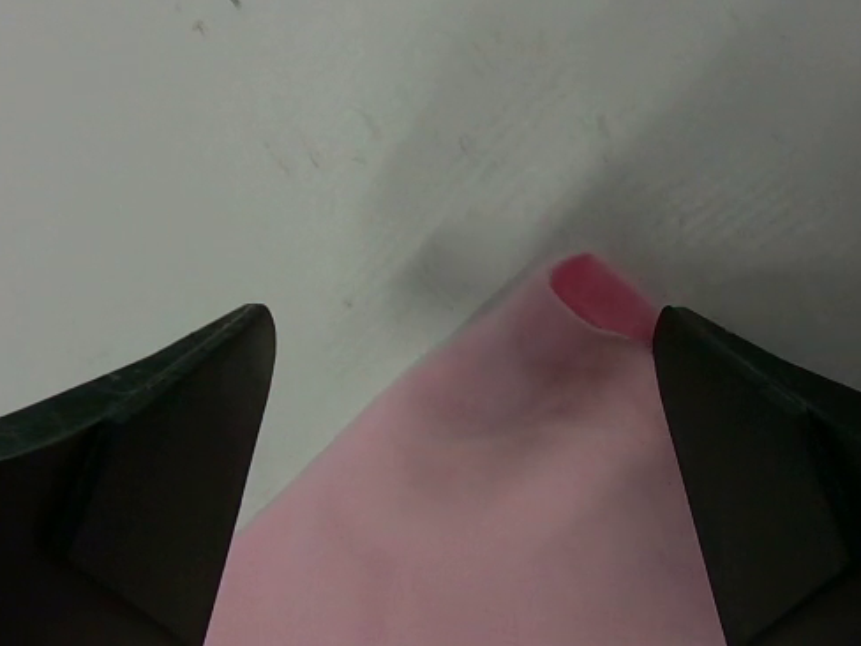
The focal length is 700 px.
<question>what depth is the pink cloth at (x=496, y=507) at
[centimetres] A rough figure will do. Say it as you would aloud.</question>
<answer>Seventeen centimetres.</answer>
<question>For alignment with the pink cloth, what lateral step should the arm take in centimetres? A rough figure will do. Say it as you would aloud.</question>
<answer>Right by one centimetre.</answer>
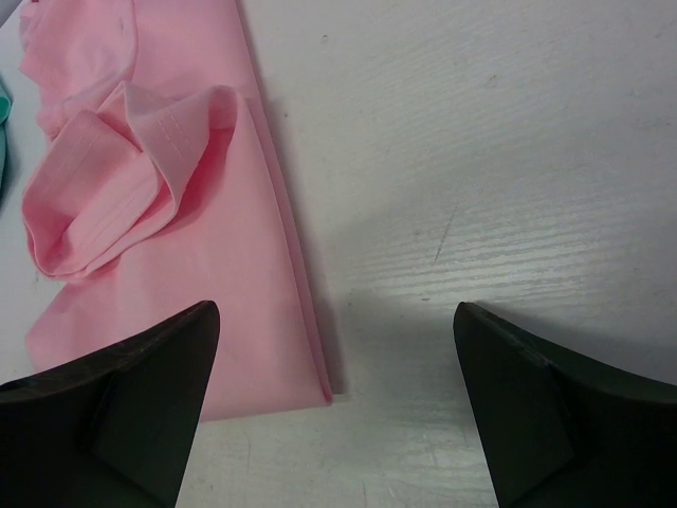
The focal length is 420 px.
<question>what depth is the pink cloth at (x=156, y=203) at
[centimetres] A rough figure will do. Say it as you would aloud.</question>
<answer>Twenty-four centimetres.</answer>
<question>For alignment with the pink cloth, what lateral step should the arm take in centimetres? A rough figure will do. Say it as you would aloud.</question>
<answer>Left by ten centimetres.</answer>
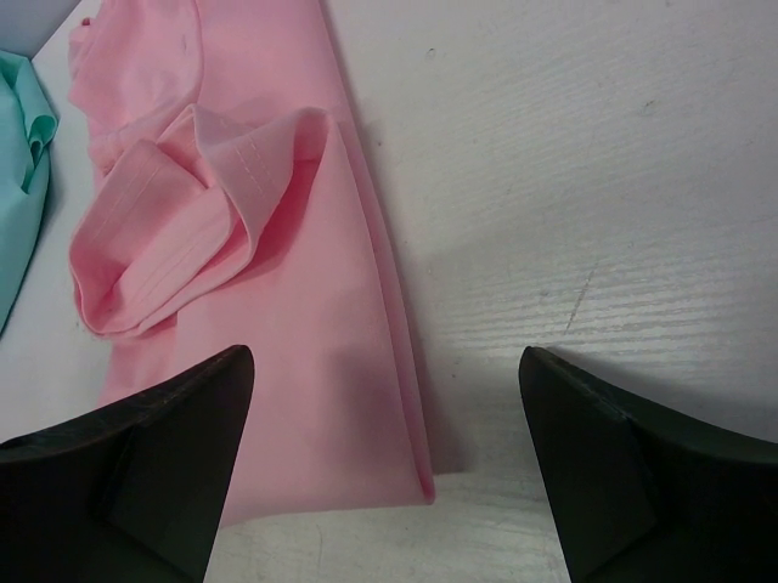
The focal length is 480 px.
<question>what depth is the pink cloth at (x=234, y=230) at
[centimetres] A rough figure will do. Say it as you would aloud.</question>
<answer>Twenty-two centimetres.</answer>
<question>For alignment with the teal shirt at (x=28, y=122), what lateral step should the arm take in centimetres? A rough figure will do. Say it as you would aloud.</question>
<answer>Left by thirty-one centimetres.</answer>
